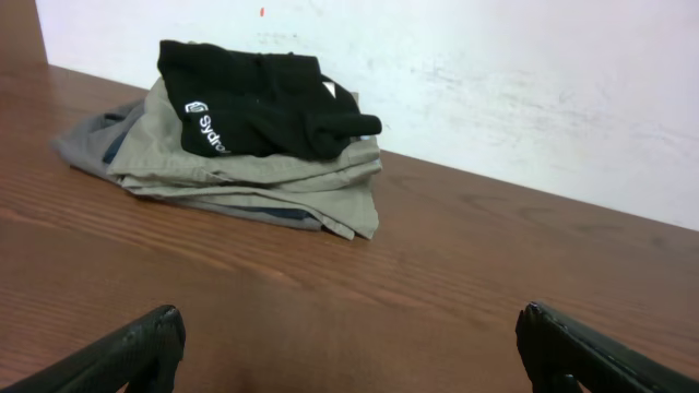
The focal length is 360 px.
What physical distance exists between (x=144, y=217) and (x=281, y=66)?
24.5 centimetres

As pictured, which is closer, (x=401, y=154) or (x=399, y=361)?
(x=399, y=361)

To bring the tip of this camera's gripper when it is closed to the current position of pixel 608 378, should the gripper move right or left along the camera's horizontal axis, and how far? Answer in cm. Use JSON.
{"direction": "right", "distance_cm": 4.8}

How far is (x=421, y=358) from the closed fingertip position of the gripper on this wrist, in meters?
0.225

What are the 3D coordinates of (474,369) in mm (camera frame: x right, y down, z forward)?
(101, 143, 293)

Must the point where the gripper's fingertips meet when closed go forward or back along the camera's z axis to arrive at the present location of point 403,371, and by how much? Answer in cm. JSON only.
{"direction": "forward", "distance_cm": 18.0}

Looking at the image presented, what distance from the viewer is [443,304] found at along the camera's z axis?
0.347m

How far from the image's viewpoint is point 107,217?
1.109 ft

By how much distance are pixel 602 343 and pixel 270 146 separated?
0.337m

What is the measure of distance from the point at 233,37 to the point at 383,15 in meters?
0.237

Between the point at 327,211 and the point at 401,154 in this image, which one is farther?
the point at 401,154

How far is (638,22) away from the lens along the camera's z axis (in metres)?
0.498

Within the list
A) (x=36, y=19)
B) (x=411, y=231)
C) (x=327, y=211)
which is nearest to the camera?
(x=327, y=211)

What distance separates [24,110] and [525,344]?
62.3cm

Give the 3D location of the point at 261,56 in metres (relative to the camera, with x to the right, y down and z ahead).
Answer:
(-0.122, -0.190, 0.475)

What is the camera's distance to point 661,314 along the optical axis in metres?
0.414

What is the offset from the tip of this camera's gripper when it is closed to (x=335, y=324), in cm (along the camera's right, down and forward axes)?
(-1.3, 7.3, 20.3)

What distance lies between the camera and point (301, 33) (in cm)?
54.3

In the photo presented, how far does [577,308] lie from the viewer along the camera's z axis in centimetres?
38.8

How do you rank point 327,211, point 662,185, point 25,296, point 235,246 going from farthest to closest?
point 662,185
point 327,211
point 235,246
point 25,296

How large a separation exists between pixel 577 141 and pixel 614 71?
0.377ft

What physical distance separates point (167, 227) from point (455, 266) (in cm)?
30.7

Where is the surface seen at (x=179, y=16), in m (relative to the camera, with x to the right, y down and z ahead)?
(-0.270, -0.282, 0.549)

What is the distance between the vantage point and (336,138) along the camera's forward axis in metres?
0.373

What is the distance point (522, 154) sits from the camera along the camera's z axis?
60.8 cm

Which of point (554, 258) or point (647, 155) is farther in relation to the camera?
point (647, 155)

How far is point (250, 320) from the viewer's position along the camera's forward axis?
0.282m
